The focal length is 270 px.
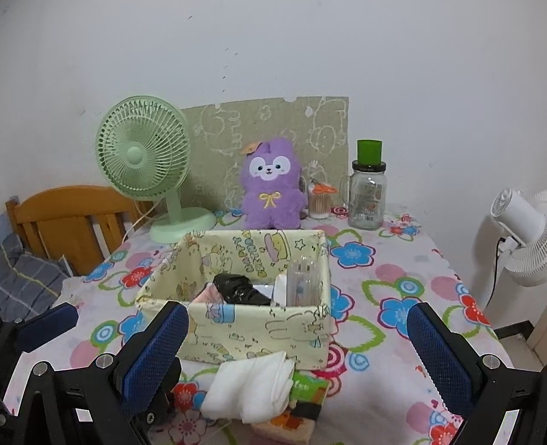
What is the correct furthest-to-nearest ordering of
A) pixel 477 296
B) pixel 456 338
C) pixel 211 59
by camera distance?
pixel 477 296, pixel 211 59, pixel 456 338

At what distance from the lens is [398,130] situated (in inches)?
22.88

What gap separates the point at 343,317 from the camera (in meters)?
0.324

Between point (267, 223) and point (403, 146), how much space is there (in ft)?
1.286

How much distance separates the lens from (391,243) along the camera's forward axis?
479 mm

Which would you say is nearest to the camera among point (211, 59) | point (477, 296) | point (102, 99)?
point (211, 59)

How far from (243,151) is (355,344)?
49.0 cm

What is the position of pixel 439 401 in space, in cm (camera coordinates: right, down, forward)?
(16.4, 18.3, 18.3)

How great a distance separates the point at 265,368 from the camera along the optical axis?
214mm

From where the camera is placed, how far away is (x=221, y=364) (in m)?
0.251

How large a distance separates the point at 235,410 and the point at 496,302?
1120 millimetres

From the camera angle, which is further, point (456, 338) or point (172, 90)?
point (172, 90)

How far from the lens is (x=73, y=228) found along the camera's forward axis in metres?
0.786

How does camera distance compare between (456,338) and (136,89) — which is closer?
(456,338)

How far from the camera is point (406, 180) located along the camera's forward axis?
0.628 metres

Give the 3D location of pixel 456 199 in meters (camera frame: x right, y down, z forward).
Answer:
(0.518, -0.069, 0.624)

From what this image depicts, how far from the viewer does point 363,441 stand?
16.7 centimetres

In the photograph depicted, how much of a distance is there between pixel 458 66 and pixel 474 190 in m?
0.359

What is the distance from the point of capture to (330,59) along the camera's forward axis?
533 millimetres

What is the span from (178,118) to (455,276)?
56.6 cm

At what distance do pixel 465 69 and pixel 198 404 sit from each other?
0.870 metres

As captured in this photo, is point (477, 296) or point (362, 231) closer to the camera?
point (362, 231)

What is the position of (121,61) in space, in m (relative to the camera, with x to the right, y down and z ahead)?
(-0.448, -0.461, 0.566)
